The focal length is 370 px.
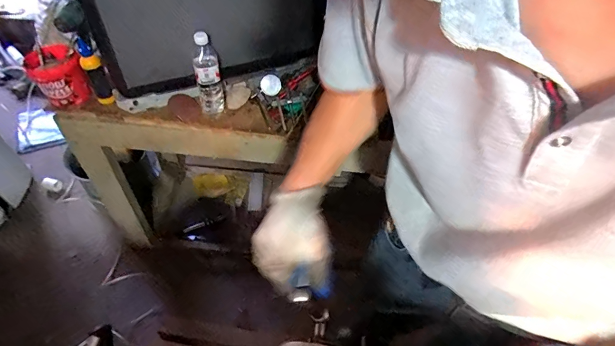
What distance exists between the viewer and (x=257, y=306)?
126.4 cm

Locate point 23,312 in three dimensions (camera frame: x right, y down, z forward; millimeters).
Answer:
(-1076, 531, 1396)

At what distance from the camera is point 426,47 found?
0.27 m

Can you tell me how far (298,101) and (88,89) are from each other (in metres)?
0.62

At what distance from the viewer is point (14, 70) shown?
2.29 m

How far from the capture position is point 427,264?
423mm

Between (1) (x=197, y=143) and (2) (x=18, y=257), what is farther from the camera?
(2) (x=18, y=257)

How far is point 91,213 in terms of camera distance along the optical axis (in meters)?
1.66

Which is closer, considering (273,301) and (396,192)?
(396,192)

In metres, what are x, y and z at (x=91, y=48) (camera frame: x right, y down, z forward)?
(-0.544, -0.314, 0.926)

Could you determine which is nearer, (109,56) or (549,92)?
(549,92)

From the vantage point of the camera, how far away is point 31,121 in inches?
81.88

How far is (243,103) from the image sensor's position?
3.506ft

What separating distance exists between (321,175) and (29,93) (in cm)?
252.8

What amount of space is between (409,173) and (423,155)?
146 millimetres

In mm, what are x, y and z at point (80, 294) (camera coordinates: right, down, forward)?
(-892, 479, 1447)

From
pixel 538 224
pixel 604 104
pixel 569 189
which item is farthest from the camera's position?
pixel 538 224

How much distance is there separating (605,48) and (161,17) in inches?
46.28

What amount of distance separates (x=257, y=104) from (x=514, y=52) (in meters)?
0.90

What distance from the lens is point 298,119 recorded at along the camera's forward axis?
1.00 m

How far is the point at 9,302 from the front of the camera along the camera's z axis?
1391 millimetres

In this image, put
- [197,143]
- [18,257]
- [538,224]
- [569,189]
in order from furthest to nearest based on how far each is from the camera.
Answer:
1. [18,257]
2. [197,143]
3. [538,224]
4. [569,189]

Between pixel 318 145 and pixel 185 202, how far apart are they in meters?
1.37
